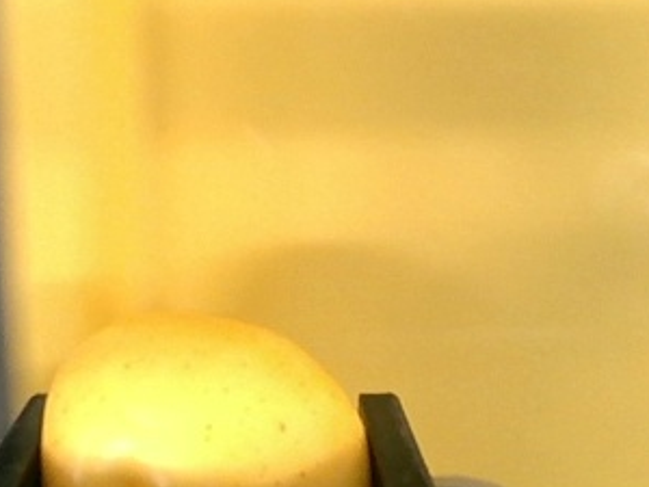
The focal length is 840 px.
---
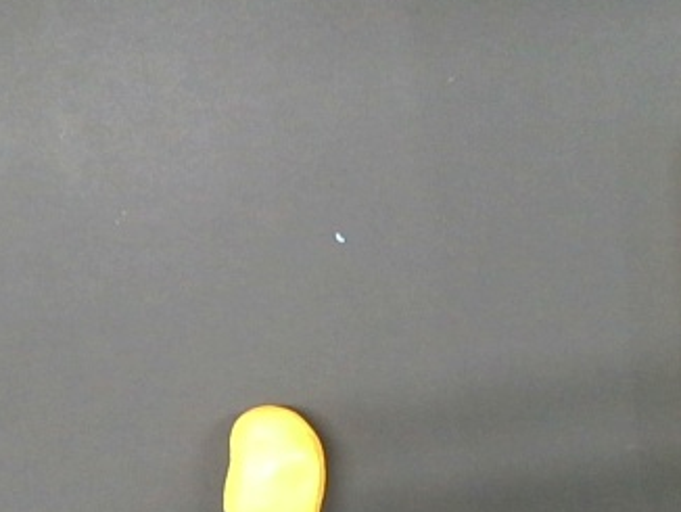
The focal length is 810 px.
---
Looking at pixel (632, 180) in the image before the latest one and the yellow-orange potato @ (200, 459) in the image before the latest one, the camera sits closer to the yellow-orange potato @ (200, 459) in the image before the latest one.
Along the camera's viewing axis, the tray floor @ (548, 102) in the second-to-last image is 20 centimetres out.
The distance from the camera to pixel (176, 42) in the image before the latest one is 18 centimetres.
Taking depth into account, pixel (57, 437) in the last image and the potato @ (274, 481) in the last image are 15 centimetres apart.
